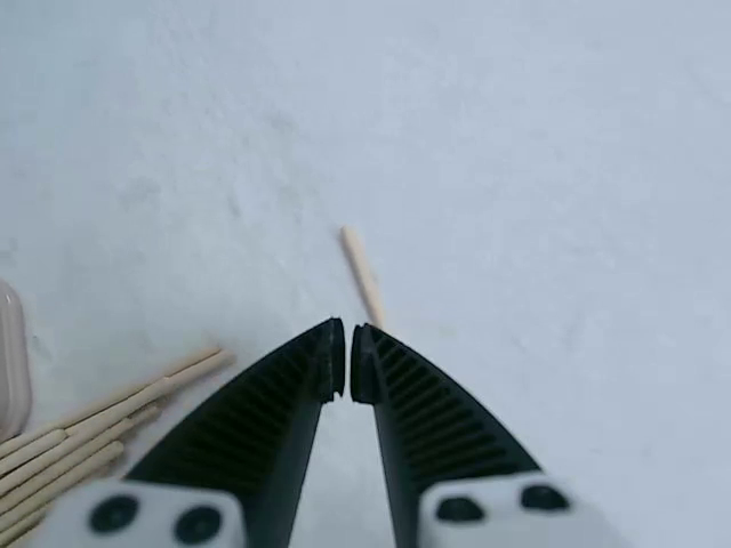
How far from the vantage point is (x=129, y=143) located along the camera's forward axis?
22.6cm

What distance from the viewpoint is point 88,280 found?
22.3cm

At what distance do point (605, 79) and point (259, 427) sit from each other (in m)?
0.187

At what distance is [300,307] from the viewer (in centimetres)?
21.0

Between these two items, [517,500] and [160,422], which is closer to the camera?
[517,500]

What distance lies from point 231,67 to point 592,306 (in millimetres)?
176

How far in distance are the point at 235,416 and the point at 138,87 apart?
18.4 cm

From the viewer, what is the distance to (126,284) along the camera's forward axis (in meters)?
0.220

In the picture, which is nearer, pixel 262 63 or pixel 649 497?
pixel 649 497

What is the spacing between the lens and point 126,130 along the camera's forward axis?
0.227 m

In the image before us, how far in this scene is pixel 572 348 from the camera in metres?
0.195

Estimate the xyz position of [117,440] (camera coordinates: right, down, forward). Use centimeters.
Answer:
(-9.9, 7.1, 21.3)

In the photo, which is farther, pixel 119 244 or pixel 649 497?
pixel 119 244

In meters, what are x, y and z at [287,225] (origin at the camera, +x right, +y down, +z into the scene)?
(-0.030, -0.017, 0.214)

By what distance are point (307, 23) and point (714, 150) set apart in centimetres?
16.8

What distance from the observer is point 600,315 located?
0.194 metres

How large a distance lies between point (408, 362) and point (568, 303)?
102mm

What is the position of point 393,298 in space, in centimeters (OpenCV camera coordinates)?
(1.4, 1.3, 20.5)

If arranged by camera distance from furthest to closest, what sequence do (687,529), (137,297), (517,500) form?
(137,297)
(687,529)
(517,500)

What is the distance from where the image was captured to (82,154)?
0.229 meters

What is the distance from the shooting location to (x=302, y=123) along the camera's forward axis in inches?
8.55

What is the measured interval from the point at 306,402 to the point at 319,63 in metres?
0.158

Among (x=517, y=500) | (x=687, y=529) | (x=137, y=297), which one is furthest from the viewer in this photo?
(x=137, y=297)
